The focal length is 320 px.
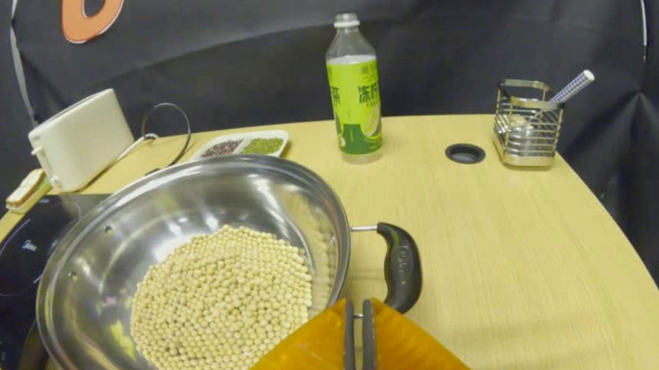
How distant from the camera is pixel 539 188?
0.308m

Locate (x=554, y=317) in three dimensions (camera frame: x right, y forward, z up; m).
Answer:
(0.166, 0.169, -0.115)

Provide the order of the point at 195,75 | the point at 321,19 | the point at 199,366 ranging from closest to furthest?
1. the point at 199,366
2. the point at 321,19
3. the point at 195,75

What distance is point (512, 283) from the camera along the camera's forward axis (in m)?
0.209

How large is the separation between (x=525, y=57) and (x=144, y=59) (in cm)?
90.7

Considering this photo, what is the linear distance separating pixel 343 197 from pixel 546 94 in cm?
32.3

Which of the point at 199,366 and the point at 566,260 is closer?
the point at 199,366

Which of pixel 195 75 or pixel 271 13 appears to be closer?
pixel 271 13

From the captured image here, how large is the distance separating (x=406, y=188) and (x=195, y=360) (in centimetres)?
29.5

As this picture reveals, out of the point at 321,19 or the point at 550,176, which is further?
the point at 321,19

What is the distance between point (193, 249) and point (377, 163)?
0.857ft

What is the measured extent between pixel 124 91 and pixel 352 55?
70.1 centimetres

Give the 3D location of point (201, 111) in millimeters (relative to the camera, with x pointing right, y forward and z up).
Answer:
(-322, 711, 206)

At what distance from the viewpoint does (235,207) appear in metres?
0.310

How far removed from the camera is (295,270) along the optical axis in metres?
0.253

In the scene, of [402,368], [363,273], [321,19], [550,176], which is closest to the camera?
[402,368]

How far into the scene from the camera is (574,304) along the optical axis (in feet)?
0.561

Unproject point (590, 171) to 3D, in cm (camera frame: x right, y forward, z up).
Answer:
(71.5, 63.5, 4.4)

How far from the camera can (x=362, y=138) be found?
0.393 metres

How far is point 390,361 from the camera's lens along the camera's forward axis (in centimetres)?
8.7

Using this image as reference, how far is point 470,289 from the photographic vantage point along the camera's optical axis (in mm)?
216

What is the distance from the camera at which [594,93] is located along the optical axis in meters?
0.511

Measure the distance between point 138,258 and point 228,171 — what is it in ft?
0.474
